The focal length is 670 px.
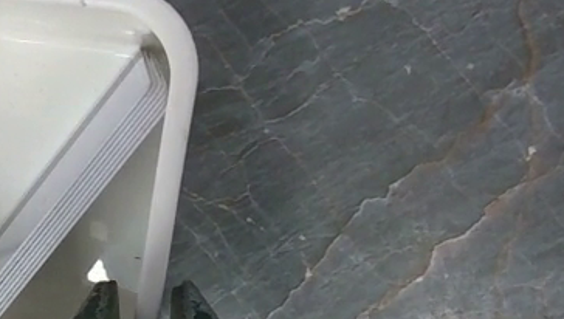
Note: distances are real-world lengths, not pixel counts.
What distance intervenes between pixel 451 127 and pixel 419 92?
0.012 m

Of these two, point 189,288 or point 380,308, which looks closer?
point 189,288

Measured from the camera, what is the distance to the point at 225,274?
18.9 centimetres

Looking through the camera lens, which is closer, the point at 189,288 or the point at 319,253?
the point at 189,288

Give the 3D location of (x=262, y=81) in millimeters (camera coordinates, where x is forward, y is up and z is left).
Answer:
(185, 21, 6)

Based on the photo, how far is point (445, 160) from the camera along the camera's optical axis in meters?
0.185

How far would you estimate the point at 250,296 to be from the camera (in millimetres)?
189

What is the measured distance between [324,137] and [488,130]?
0.041 metres

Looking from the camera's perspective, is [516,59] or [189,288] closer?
[189,288]

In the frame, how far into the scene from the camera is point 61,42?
178 millimetres

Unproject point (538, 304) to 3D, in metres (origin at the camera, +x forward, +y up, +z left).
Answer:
(0.187, -0.038, -0.065)

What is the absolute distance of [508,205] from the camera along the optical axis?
185mm

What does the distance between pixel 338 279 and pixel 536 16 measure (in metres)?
0.082

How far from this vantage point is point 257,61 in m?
0.185

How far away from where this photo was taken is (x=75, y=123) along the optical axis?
17.8 centimetres

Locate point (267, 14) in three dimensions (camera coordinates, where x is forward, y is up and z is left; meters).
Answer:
(0.184, 0.038, 0.005)

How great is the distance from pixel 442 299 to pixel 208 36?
0.310ft

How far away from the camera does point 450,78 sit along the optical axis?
7.24 inches

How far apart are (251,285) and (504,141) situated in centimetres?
7.5

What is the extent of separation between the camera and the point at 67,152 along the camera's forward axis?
0.576 ft
